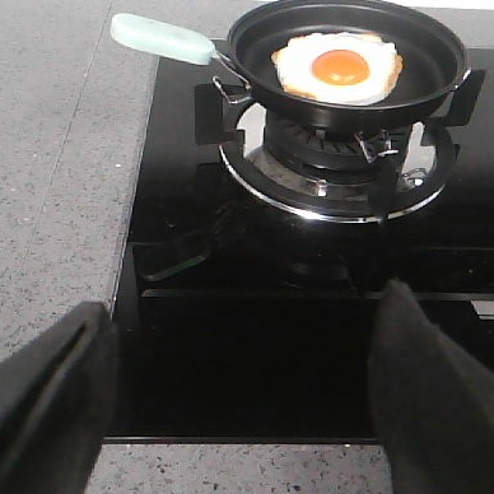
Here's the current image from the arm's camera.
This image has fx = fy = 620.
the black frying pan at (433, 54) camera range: 0.46 m.
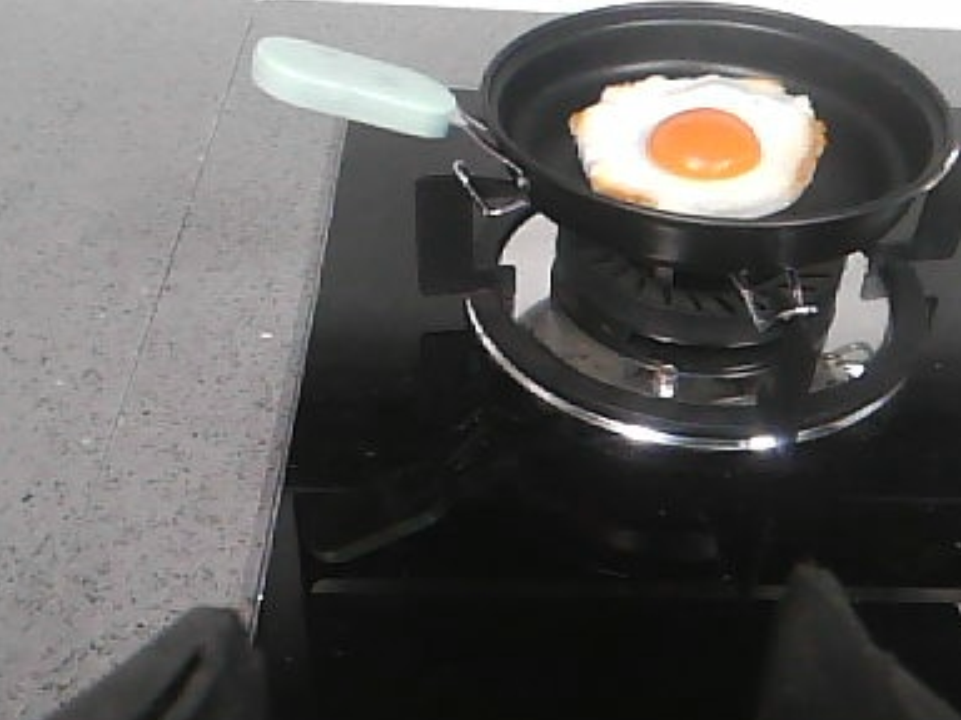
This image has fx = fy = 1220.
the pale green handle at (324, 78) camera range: 0.38 m.
